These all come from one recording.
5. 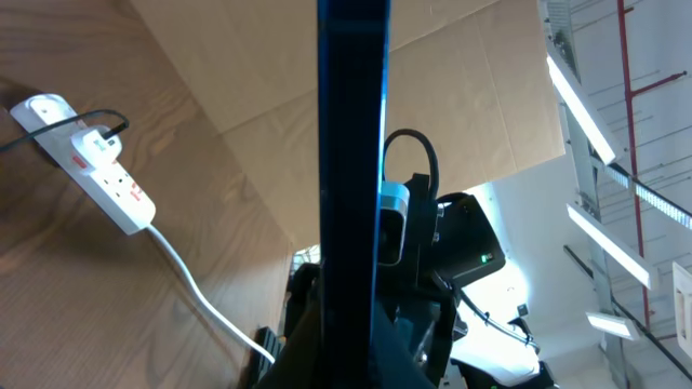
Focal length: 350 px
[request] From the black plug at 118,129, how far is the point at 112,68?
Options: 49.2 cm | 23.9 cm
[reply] 23.9 cm
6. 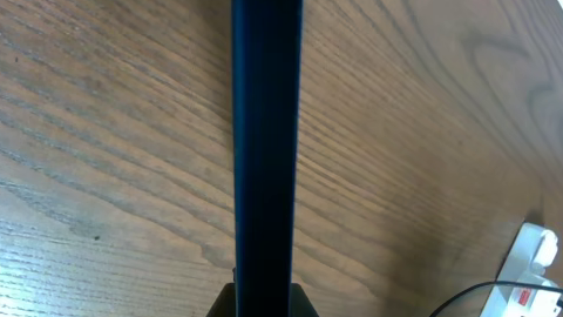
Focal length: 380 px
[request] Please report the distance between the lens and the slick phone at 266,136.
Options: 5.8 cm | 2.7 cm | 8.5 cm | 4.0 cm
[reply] 5.8 cm
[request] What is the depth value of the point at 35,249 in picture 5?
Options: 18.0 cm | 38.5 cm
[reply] 38.5 cm
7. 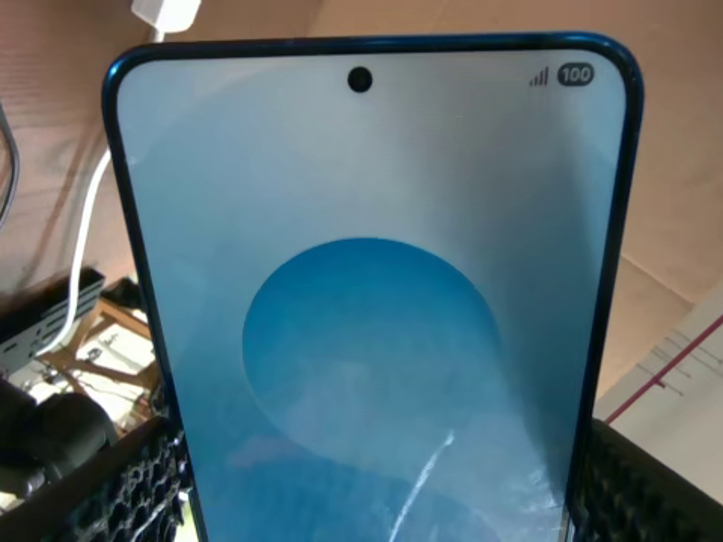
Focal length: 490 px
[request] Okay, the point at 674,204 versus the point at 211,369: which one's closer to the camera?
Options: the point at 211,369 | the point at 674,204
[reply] the point at 211,369
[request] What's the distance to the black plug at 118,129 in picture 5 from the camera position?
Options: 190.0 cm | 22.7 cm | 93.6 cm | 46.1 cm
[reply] 46.1 cm
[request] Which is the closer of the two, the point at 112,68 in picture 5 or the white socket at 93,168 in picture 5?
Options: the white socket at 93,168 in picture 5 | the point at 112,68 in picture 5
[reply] the white socket at 93,168 in picture 5
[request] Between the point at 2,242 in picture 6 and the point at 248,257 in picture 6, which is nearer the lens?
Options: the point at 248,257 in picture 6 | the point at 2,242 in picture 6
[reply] the point at 248,257 in picture 6
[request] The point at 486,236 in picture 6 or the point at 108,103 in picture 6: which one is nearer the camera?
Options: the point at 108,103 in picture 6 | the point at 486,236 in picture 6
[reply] the point at 108,103 in picture 6
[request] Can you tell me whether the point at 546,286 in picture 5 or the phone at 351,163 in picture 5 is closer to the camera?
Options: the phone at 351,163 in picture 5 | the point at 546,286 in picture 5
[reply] the phone at 351,163 in picture 5
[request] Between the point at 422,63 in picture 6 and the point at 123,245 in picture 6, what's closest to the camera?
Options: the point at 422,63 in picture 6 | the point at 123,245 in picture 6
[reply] the point at 123,245 in picture 6
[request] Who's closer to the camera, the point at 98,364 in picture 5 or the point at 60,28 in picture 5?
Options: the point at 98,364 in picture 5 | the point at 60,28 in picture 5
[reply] the point at 98,364 in picture 5
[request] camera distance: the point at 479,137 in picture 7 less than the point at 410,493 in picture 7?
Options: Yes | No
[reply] Yes
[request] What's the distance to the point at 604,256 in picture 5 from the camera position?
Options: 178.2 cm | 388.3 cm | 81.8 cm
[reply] 388.3 cm
